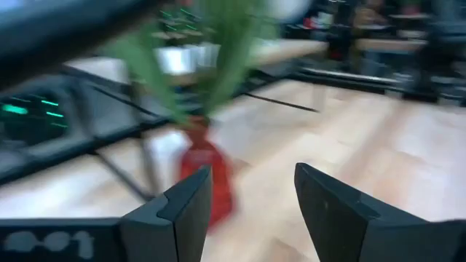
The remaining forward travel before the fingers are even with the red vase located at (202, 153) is 0.11 m.
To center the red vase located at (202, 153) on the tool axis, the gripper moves 0.04 m left and 0.04 m down.
